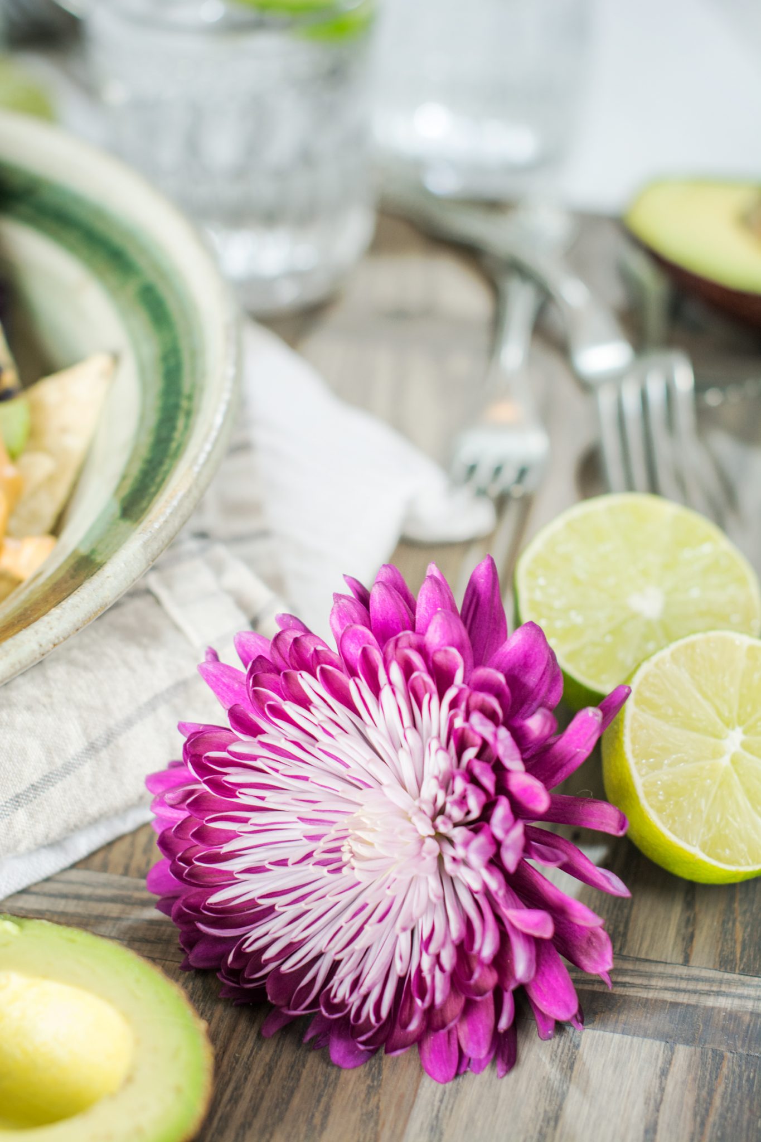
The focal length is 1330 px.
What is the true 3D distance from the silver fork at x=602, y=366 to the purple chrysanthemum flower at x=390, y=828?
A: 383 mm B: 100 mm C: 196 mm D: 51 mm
C
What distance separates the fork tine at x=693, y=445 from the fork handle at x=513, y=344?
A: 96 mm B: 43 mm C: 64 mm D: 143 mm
C
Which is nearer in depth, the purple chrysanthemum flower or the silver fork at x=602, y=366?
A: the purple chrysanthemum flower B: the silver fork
A
